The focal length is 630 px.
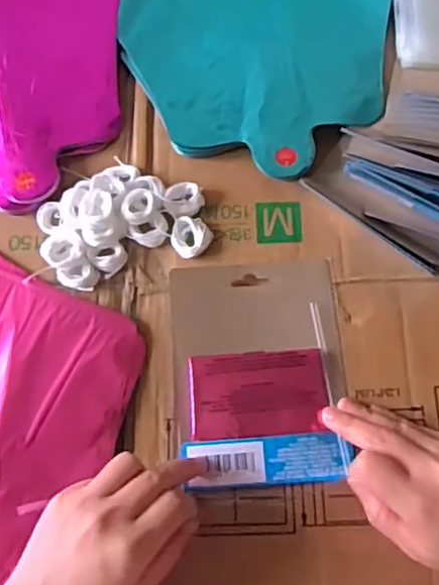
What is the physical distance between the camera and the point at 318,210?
18.66 inches

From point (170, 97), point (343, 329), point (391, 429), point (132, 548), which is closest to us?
point (132, 548)

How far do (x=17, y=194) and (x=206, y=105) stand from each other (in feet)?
0.530

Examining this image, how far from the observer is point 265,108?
0.482 metres

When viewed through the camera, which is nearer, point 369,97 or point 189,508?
point 189,508

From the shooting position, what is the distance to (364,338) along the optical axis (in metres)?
0.442

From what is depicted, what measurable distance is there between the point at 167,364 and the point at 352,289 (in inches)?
5.62

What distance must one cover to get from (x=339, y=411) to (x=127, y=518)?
152mm

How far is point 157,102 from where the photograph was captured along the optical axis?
504 mm

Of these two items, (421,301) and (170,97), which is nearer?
(421,301)

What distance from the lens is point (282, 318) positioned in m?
0.447

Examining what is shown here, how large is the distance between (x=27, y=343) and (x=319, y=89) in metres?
0.291

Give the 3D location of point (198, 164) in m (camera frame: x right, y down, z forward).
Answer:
(-0.017, -0.100, 0.487)

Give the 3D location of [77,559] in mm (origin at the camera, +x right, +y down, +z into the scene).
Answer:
(-78, 146, 351)

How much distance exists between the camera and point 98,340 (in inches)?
17.24

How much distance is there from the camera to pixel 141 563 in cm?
35.3

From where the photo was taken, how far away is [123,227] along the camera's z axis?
0.462m

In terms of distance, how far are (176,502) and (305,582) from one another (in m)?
0.107

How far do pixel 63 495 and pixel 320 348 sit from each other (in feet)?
0.632

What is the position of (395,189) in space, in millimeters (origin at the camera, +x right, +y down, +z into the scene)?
(127, -75, 451)

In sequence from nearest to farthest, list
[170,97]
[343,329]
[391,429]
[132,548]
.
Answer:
[132,548] < [391,429] < [343,329] < [170,97]

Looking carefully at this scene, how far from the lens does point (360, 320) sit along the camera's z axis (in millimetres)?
446
